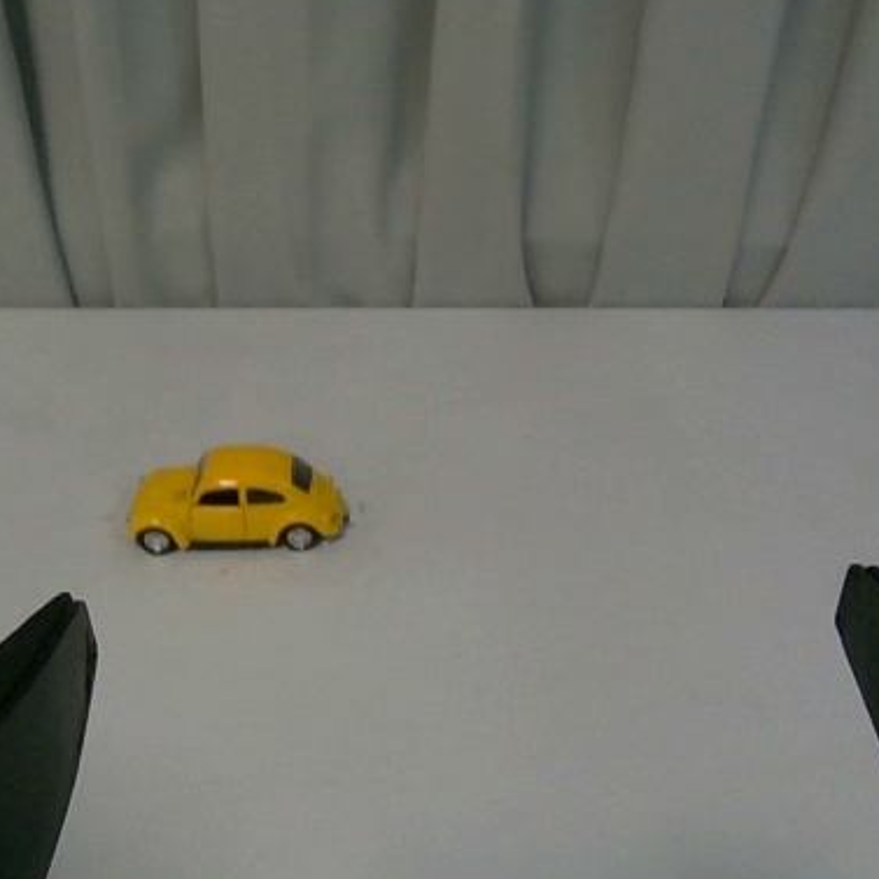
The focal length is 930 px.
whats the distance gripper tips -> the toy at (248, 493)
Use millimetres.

~363 millimetres

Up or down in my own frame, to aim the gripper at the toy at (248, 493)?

down

